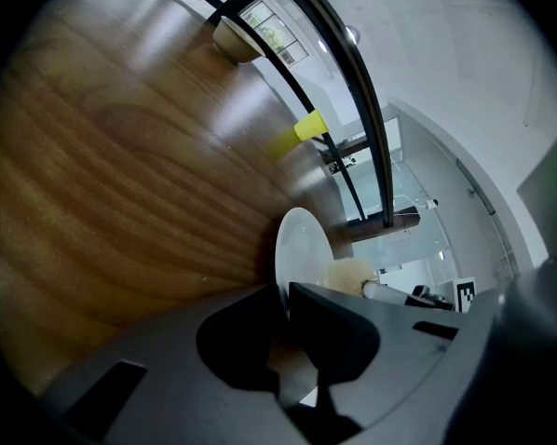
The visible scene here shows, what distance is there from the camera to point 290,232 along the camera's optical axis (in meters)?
0.153

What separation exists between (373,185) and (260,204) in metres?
4.209

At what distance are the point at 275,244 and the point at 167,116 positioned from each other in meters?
0.146

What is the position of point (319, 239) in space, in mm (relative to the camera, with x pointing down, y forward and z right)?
(25, 194, 58)

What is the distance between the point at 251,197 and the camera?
129 mm

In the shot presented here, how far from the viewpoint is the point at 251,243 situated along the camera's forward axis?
11.5 cm

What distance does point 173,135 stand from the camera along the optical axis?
77 mm

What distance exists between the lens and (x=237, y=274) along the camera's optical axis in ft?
0.321

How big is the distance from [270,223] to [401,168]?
4.633 meters

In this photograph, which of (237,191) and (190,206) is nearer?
(190,206)

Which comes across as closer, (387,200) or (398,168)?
(387,200)

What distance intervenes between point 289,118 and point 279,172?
0.247m

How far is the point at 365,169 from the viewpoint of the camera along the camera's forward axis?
3.568 m

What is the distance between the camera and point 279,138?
22.6 cm

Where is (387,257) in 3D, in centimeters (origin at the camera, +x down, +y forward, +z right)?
(80.2, 260.8, 240.5)

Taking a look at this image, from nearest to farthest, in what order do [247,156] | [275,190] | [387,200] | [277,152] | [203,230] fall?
[203,230] < [247,156] < [275,190] < [277,152] < [387,200]

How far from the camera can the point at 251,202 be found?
0.128 meters

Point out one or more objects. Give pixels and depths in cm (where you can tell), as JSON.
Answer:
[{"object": "counter", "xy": [127, 182]}, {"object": "white plate", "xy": [301, 247], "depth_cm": 16.3}]
